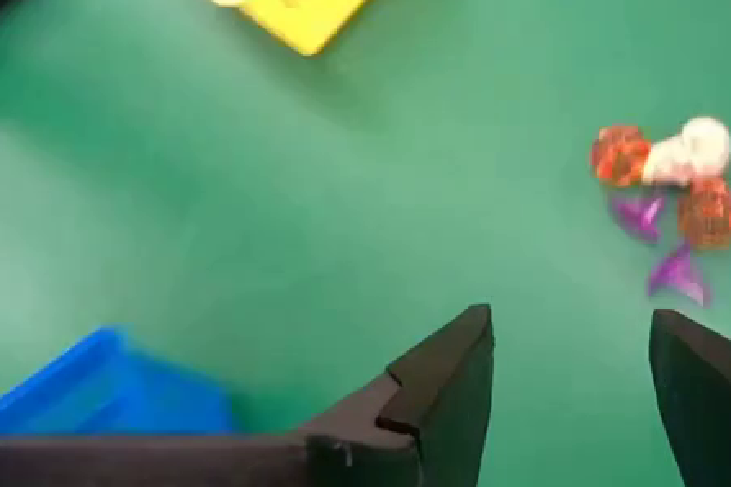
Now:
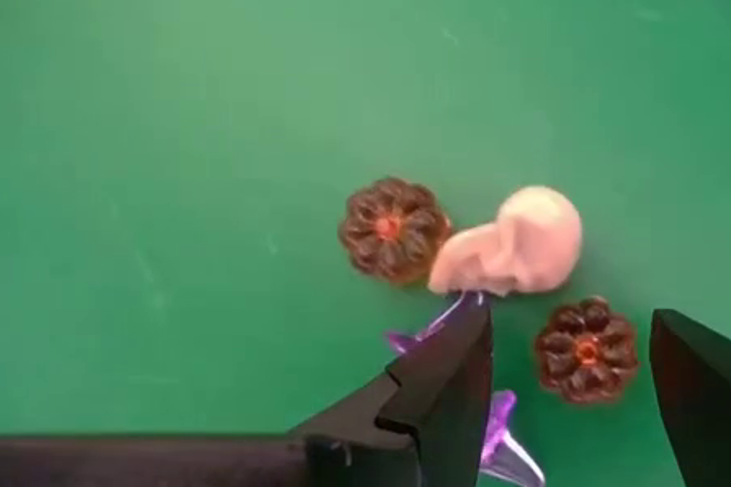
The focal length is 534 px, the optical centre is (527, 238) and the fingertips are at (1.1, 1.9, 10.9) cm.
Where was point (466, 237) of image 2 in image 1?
[664, 145]
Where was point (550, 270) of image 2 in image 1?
[713, 163]
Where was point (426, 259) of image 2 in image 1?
[638, 165]
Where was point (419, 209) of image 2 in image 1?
[632, 140]
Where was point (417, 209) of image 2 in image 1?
[631, 141]
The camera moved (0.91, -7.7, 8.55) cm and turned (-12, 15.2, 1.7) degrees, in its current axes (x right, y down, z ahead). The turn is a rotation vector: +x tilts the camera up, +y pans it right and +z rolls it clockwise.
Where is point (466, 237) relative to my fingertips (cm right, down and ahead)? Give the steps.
Match in image 1: (664, 145)
Lens distortion: small
Without the rotation = (664, 145) rotated by (12, -15.2, -1.7) degrees = (518, 26)
Shift in y = 26 - 237 = -211 px
Pixels from centre = 26 - 238 = -212 px
Depth = (focal length * move down - pixels from centre * move ahead) / shift = (534 * (-7.7) - (-212) * 8.55) / (-211) = (-4111.8 - (-1812.6)) / (-211) = -2299.2 / (-211) = 10.9 cm
Right of the camera = (x - centre x) * depth / focal length = (466 - 527) * 10.9 / 534 = -1.2 cm
Down from the camera = (y - centre y) * depth / focal length = (237 - 238) * 10.9 / 534 = 0.0 cm
From the fingertips = (right, down, depth) - fingertips = (-1.2, 0.0, 10.9) - (1.1, 1.9, 10.9) = (-2.3, -1.9, 0.0) cm
Between the fingers? maybe
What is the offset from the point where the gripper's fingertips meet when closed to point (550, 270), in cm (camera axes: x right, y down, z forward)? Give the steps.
Match in image 1: (713, 163)
Lens distortion: small
Without the rotation = (713, 163) rotated by (12, -15.2, -1.7) degrees = (566, 47)
Shift in y = 47 - 270 = -223 px
Pixels from centre = 47 - 238 = -191 px
Depth = (focal length * move down - pixels from centre * move ahead) / shift = (534 * (-7.7) - (-191) * 8.55) / (-223) = (-4111.8 - (-1633.05)) / (-223) = -2478.75 / (-223) = 11.1 cm
Right of the camera = (x - centre x) * depth / focal length = (550 - 527) * 11.1 / 534 = 0.5 cm
Down from the camera = (y - centre y) * depth / focal length = (270 - 238) * 11.1 / 534 = 0.7 cm
From the fingertips = (right, down, depth) - fingertips = (0.5, 0.7, 11.1) - (1.1, 1.9, 10.9) = (-0.6, -1.2, 0.2) cm
Between the fingers? maybe
